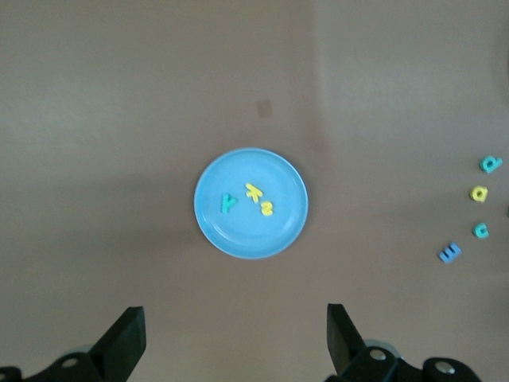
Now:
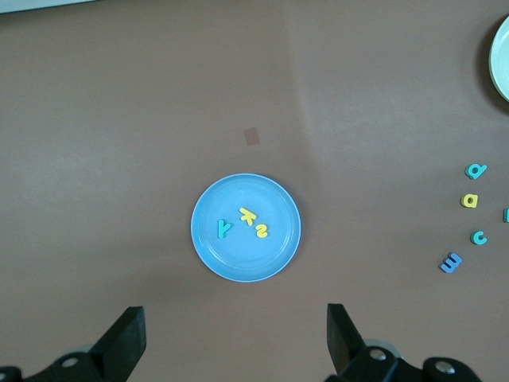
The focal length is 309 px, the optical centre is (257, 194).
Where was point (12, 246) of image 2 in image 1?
[2, 205]
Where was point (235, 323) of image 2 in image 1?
[233, 296]
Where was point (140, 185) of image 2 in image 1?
[141, 151]
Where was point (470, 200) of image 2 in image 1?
[479, 193]
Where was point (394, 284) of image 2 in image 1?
[392, 269]
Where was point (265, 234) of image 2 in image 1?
[270, 212]
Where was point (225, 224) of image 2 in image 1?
[230, 198]
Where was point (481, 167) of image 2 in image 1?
[496, 161]
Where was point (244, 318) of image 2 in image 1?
[242, 292]
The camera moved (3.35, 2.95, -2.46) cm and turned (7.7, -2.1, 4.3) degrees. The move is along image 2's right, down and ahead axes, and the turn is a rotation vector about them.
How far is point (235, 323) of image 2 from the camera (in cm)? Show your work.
Same point in image 1: (233, 296)
Lens distortion: small
Corrected for the turn = (233, 296) rotated by (-7.7, 2.1, -4.3) degrees = (253, 345)
Parallax in y = 345 - 323 = 22 px
Pixels from centre = 345 - 194 = 151 px
Depth = (focal length * move down - pixels from centre * move ahead) / parallax = (309 * 2.95 - 151 * (-2.46)) / 22 = (911.55 - (-371.46)) / 22 = 1283.01 / 22 = 58.3 cm
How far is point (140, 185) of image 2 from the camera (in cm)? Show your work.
Same point in image 1: (141, 151)
Lens distortion: small
Corrected for the turn = (141, 151) rotated by (-7.7, 2.1, -4.3) degrees = (153, 201)
Parallax in y = 201 - 185 = 16 px
Pixels from centre = 201 - 194 = 7 px
Depth = (focal length * move down - pixels from centre * move ahead) / parallax = (309 * 2.95 - 7 * (-2.46)) / 16 = (911.55 - (-17.22)) / 16 = 928.77 / 16 = 58.0 cm
